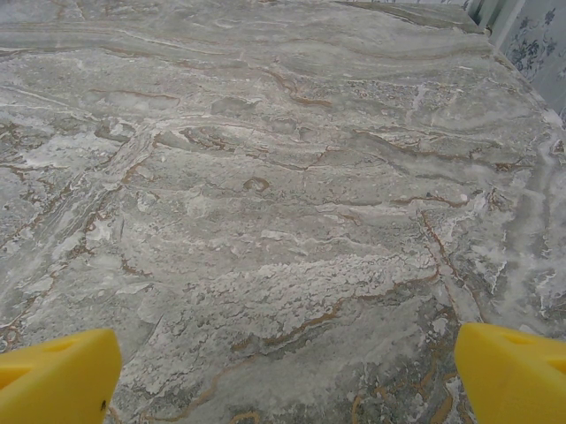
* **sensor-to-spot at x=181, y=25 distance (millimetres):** 322
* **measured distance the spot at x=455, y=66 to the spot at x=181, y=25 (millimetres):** 252
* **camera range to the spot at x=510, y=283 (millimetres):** 172
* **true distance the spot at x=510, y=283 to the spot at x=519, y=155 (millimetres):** 107
